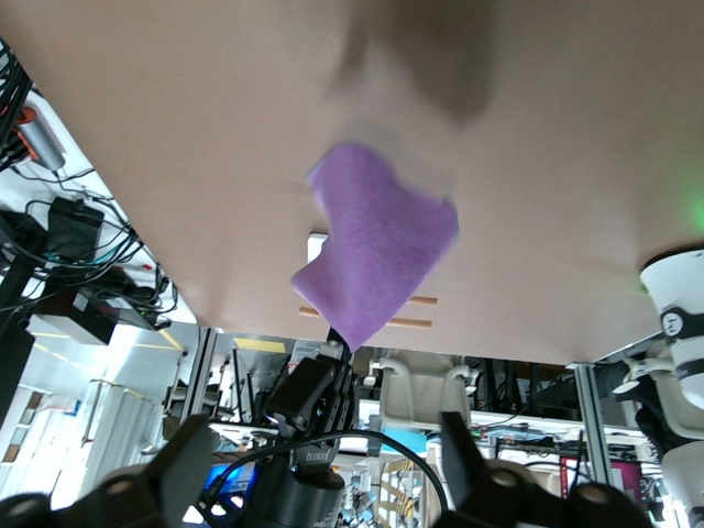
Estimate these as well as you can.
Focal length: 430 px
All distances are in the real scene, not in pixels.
Question: How far is the spot at pixel [244, 238] located from the spot at pixel [263, 166]?
Answer: Best guess: 21.1 cm.

Question: How far is the spot at pixel [326, 362] located from the spot at pixel [464, 483]?
Answer: Best guess: 36.3 cm.

Question: How far is the spot at pixel [11, 268] located from the spot at pixel [246, 19]?
Answer: Best guess: 80.2 cm.

Question: In this picture, how far from the camera is the spot at pixel [464, 483]?
Answer: I'd say 11.6 cm.

Question: Which object has the greater depth, the spot at pixel [22, 52] or the spot at pixel [11, 268]?
Answer: The spot at pixel [11, 268] is further away.

Question: Let me know how far beyond the spot at pixel [246, 19] the spot at pixel [263, 166] sits along the viewing direction.
Answer: About 19.0 cm further away.

Question: Farther one, the spot at pixel [244, 238] or the spot at pixel [326, 362]?
Answer: The spot at pixel [244, 238], I'd say.

